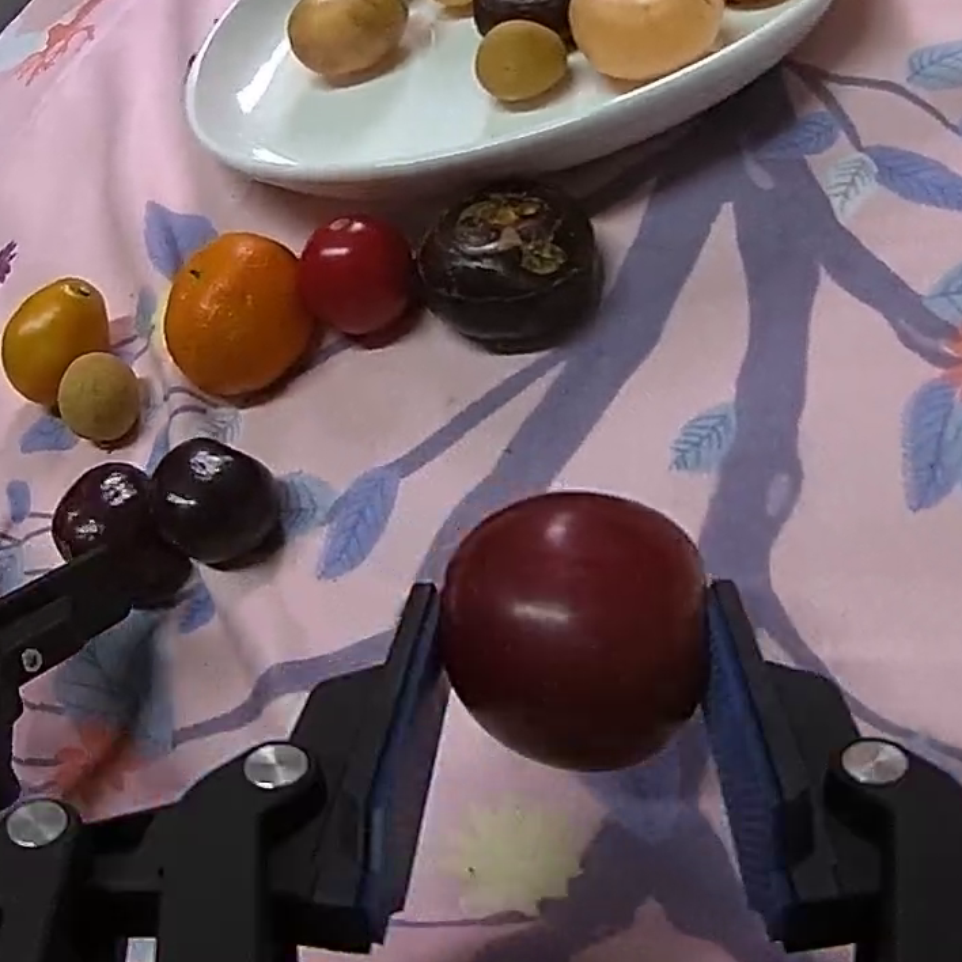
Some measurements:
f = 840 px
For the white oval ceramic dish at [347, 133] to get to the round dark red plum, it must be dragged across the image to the right.
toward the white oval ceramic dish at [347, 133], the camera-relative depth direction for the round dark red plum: farther
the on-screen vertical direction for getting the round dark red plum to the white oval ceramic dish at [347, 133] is up
